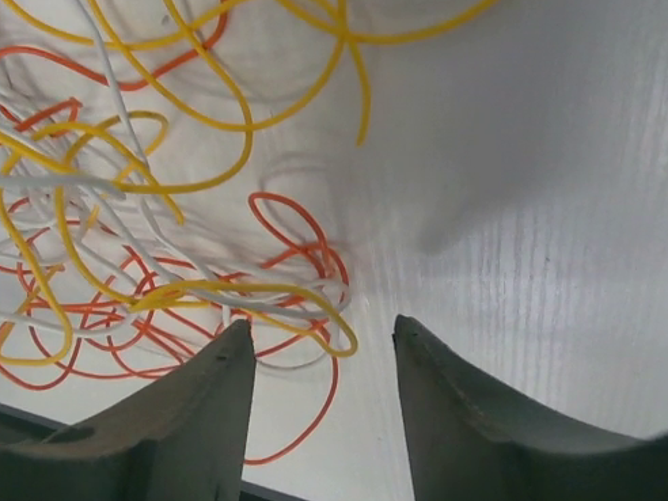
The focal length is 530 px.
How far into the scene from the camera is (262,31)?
131mm

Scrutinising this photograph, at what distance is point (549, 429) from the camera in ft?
0.235

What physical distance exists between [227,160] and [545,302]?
0.333 feet

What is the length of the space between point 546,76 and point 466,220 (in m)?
0.042

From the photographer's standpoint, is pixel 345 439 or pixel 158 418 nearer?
pixel 158 418

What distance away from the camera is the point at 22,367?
32.7cm

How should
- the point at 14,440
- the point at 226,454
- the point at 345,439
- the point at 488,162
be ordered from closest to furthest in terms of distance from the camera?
the point at 226,454 → the point at 488,162 → the point at 345,439 → the point at 14,440

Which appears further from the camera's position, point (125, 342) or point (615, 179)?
point (125, 342)

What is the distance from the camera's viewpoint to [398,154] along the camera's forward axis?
0.138 m

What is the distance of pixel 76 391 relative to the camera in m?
0.320

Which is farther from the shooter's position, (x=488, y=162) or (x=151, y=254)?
(x=151, y=254)

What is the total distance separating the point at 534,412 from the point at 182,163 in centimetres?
12.8

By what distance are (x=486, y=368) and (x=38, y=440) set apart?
38.6 cm

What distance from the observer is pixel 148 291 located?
0.671 feet

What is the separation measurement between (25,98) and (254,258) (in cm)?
9.2

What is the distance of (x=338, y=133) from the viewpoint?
14.1 centimetres

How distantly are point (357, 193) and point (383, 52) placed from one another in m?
0.040

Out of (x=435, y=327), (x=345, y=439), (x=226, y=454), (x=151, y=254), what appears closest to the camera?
(x=226, y=454)

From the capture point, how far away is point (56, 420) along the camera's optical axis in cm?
36.9

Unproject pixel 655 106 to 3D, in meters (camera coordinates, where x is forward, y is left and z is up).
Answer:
(0.110, -0.066, 0.030)

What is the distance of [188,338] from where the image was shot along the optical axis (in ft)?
0.756

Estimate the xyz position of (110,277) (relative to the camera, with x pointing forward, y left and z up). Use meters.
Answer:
(0.219, 0.093, -0.011)

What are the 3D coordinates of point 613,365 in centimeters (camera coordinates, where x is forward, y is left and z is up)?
(15.5, -8.2, -3.4)
